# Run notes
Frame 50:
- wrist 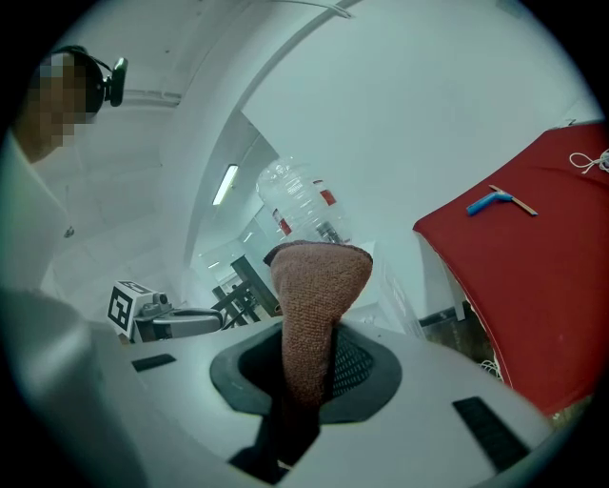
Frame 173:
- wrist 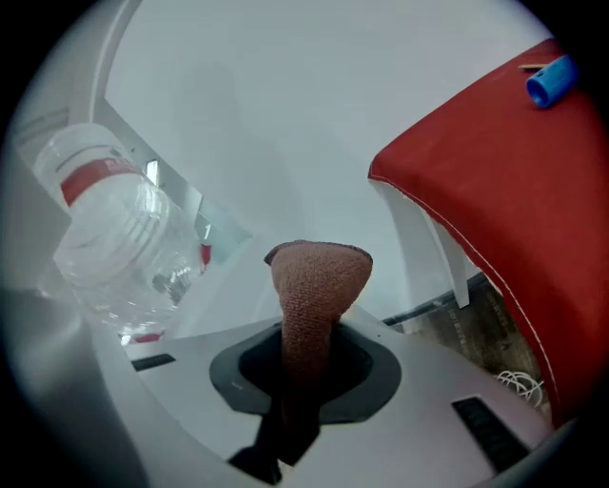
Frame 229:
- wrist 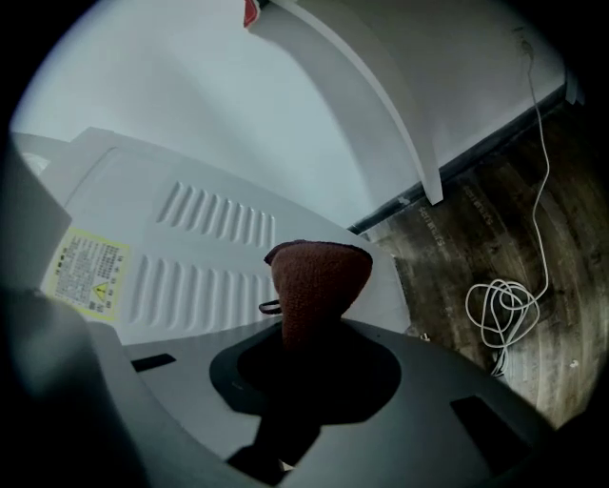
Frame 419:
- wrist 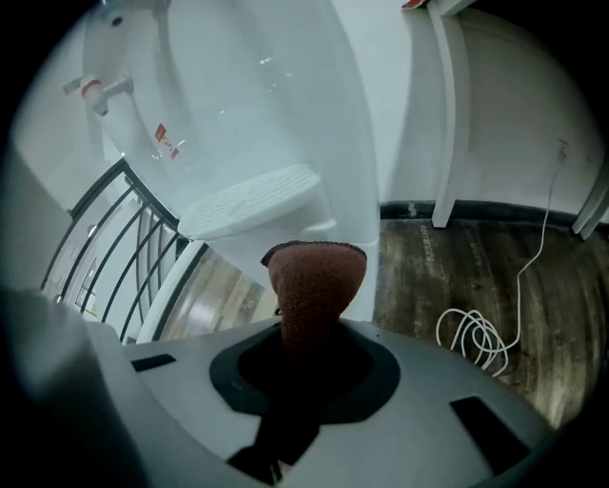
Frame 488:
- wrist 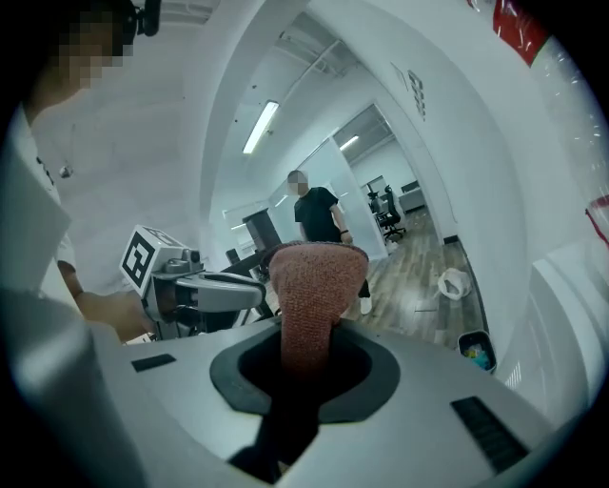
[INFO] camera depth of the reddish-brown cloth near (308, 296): 7.9 cm
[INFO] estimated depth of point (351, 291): 8.5 cm
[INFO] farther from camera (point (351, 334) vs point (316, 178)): point (316, 178)
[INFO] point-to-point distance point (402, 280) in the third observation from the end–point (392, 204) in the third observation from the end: 28.7 cm
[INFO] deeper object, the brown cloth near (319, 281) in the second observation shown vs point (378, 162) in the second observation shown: point (378, 162) in the second observation shown
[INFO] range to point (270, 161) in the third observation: 34.1 cm
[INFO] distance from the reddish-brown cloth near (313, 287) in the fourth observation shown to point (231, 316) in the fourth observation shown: 58.4 cm
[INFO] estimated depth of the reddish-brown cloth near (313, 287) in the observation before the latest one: 8.2 cm
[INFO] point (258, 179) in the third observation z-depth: 38.9 cm
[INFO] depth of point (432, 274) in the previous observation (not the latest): 37.5 cm
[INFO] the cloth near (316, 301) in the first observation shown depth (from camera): 7.3 cm
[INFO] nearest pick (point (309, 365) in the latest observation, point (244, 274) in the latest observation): point (309, 365) in the latest observation
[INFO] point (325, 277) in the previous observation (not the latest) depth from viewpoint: 8.3 cm
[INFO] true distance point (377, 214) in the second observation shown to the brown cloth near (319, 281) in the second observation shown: 34.1 cm
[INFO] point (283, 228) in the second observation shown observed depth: 45.0 cm
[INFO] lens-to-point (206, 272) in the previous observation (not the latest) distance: 70.9 cm
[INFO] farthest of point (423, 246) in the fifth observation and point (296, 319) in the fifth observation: point (423, 246) in the fifth observation
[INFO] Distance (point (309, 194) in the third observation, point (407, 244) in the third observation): 40.4 cm
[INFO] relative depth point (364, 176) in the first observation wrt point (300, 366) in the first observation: 59.7 cm
